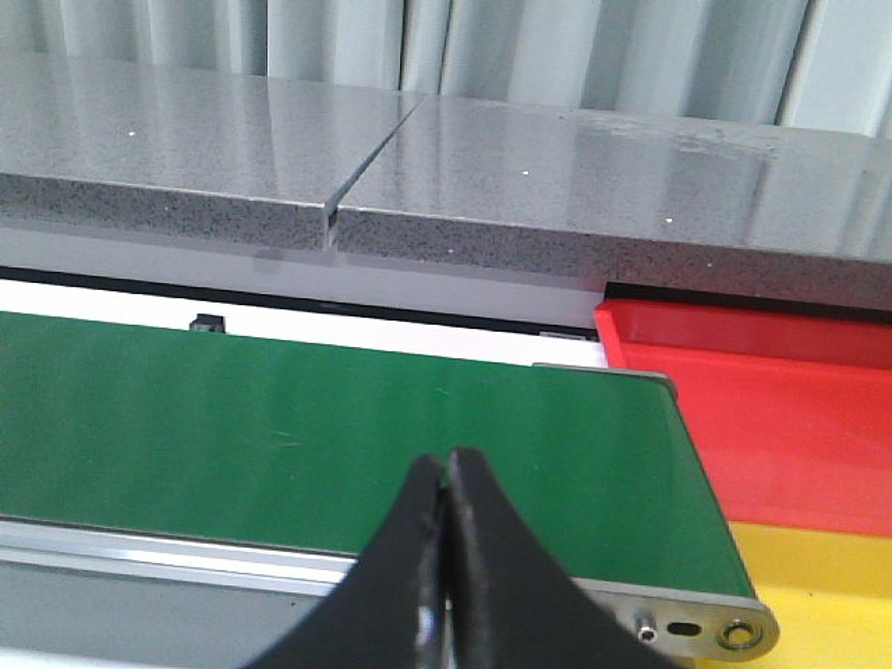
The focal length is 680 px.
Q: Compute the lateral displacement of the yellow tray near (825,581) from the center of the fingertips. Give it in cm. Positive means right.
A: +17.9
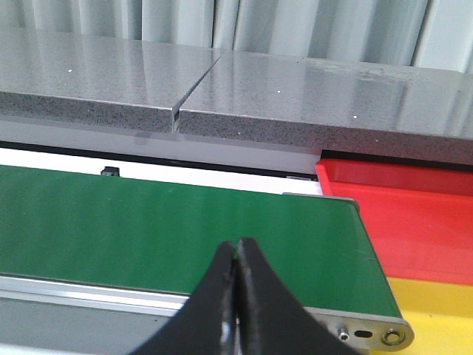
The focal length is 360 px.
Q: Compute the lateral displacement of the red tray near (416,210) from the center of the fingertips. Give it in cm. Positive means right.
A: +24.3
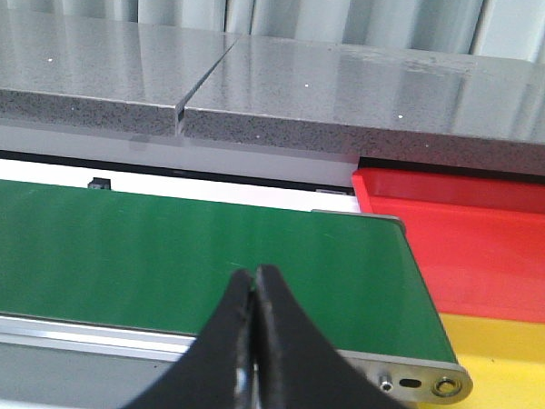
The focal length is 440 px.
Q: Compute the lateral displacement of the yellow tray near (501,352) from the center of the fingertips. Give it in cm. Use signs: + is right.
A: +17.9
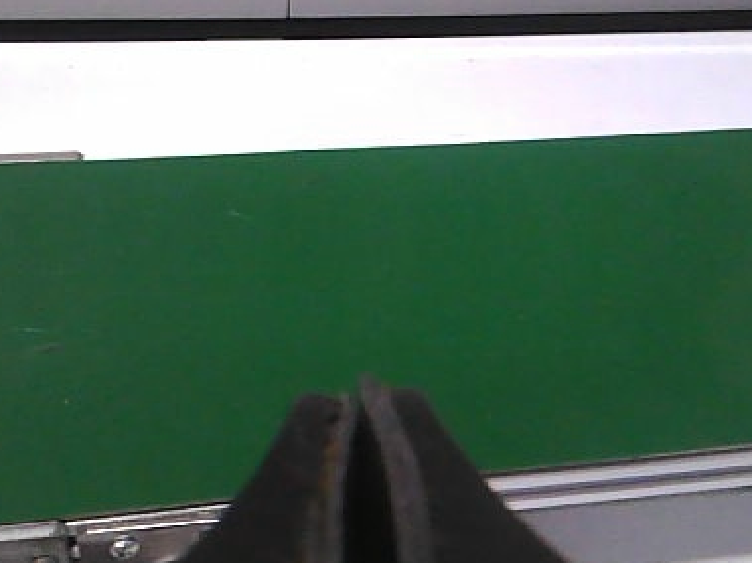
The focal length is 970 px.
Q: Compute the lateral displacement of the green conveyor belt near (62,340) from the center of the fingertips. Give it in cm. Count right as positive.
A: -9.0
